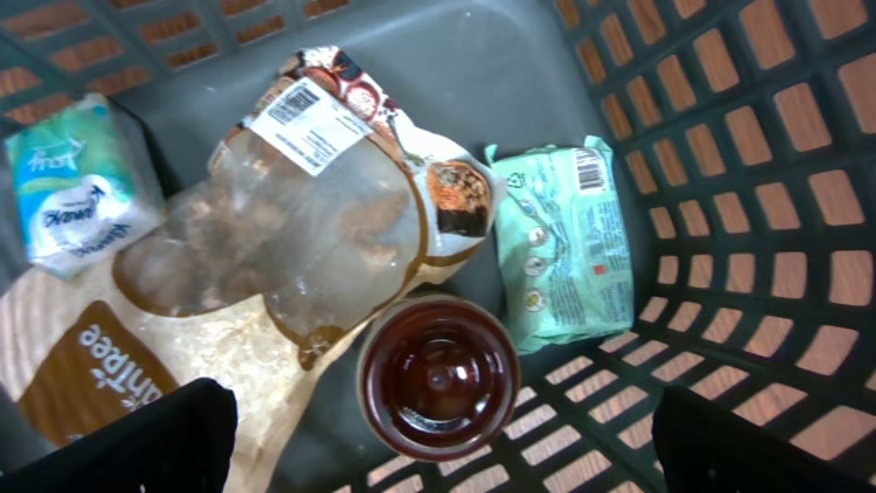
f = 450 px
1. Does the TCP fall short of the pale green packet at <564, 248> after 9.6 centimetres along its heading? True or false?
True.
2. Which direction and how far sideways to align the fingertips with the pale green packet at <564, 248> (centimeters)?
Right 6.9 centimetres.
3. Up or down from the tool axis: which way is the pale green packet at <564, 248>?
Down.
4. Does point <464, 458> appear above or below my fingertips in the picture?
Below.
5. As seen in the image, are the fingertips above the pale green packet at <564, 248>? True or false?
False.
